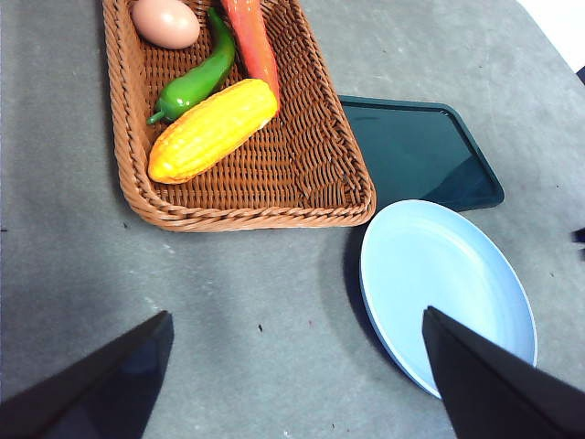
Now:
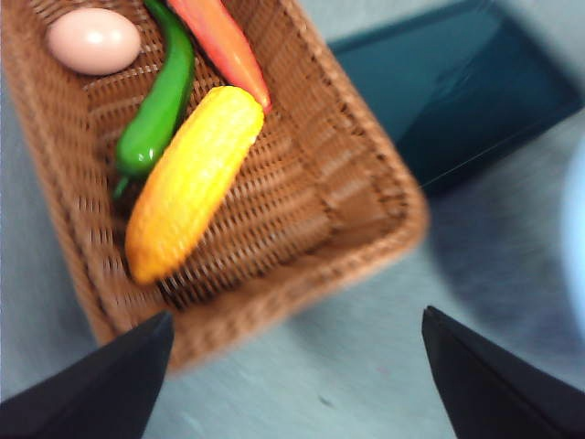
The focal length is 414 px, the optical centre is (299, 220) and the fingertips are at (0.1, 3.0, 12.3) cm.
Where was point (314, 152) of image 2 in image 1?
[302, 153]
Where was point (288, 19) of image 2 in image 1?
[310, 59]
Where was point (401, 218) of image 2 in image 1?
[360, 203]
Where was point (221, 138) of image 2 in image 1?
[245, 107]
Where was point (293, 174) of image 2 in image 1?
[282, 163]
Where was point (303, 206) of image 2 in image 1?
[283, 186]
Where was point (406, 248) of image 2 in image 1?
[358, 221]
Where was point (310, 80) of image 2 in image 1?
[314, 103]
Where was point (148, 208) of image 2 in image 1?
[174, 134]
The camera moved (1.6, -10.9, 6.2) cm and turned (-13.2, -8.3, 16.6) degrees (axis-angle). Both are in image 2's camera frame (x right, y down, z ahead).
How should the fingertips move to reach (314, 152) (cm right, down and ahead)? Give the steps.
Same point in image 1: (302, 153)
Lens distortion: small
With the camera's turn undone = (302, 153) rotated by (13.2, 8.3, -16.6) degrees = (329, 43)
Shift in y = 43 - 152 = -109 px
Pixels from centre = 43 - 220 = -177 px
Depth = (focal length × move down - pixels from centre × move ahead) / shift = (414 × (-10.9) - (-177) × 6.2) / (-109) = (-4512.6 - (-1097.4)) / (-109) = -3415.2 / (-109) = 31.3 cm
Right of the camera = (x - centre x) × depth / focal length = (314 - 299) × 31.3 / 414 = 1.1 cm
Down from the camera = (y - centre y) × depth / focal length = (152 - 220) × 31.3 / 414 = -5.1 cm
From the fingertips = (right, down, depth) - fingertips = (1.1, -5.1, 31.3) - (0.1, 3.0, 12.3) = (1.0, -8.1, 19.0) cm
Would closing now pinch that exact spot? no
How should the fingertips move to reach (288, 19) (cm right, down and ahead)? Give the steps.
Same point in image 1: (310, 59)
Lens distortion: small
With the camera's turn undone = (310, 59) rotated by (13.2, 8.3, -16.6) degrees = (307, -69)
Shift in y = -69 - 19 = -88 px
Pixels from centre = -69 - 220 = -289 px
Depth = (focal length × move down - pixels from centre × move ahead) / shift = (414 × (-10.9) - (-289) × 6.2) / (-88) = (-4512.6 - (-1791.8)) / (-88) = -2720.8 / (-88) = 30.9 cm
Right of the camera = (x - centre x) × depth / focal length = (288 - 299) × 30.9 / 414 = -0.8 cm
Down from the camera = (y - centre y) × depth / focal length = (19 - 220) × 30.9 / 414 = -15.0 cm
From the fingertips = (right, down, depth) - fingertips = (-0.8, -15.0, 30.9) - (0.1, 3.0, 12.3) = (-0.9, -18.0, 18.6) cm
Would closing now pinch that exact spot? no
